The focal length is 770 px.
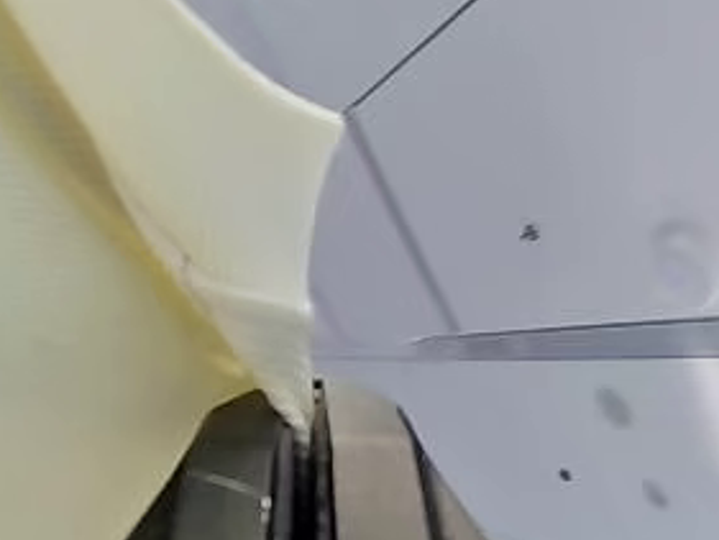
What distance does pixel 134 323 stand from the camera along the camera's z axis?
9.4 cm

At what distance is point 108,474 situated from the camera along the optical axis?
9.7 centimetres

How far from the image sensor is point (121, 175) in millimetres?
84

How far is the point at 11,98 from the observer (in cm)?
9.0

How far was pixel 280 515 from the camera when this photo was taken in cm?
6.9

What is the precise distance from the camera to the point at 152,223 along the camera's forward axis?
0.278 ft

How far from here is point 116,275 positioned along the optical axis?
0.093 meters

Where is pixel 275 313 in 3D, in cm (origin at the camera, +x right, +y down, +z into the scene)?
(-0.9, 0.5, 8.1)

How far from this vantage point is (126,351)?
0.309 feet

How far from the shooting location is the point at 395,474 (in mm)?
72

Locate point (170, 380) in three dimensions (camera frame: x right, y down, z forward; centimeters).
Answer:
(-2.3, 1.4, 9.3)
